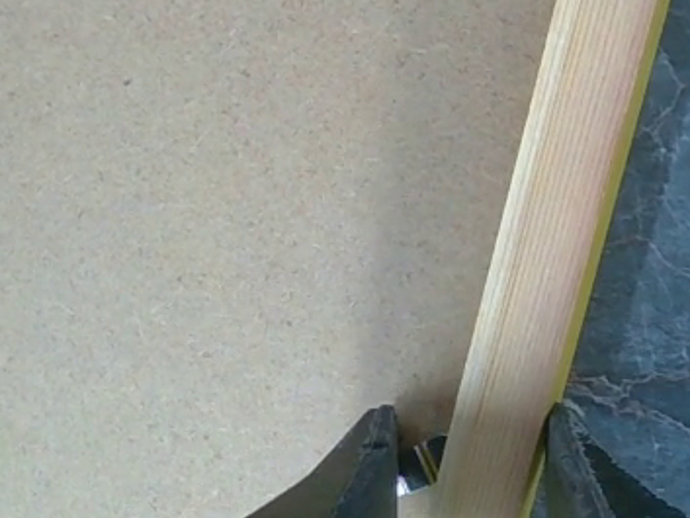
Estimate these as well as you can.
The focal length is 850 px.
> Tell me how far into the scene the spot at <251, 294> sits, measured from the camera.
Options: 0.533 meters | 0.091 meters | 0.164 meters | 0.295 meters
0.164 meters
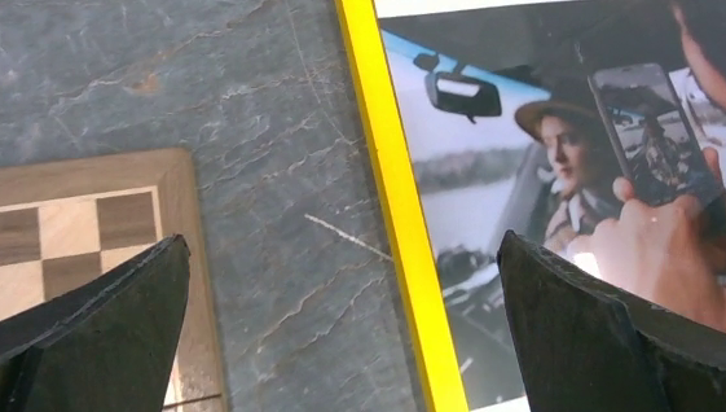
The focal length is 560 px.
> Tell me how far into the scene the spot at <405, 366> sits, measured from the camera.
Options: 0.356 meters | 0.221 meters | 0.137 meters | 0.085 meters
0.356 meters
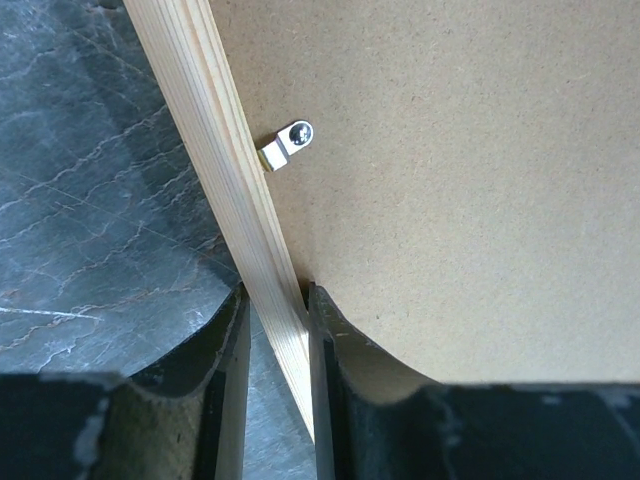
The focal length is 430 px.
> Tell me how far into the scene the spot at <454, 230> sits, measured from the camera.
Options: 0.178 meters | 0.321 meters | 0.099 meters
0.178 meters
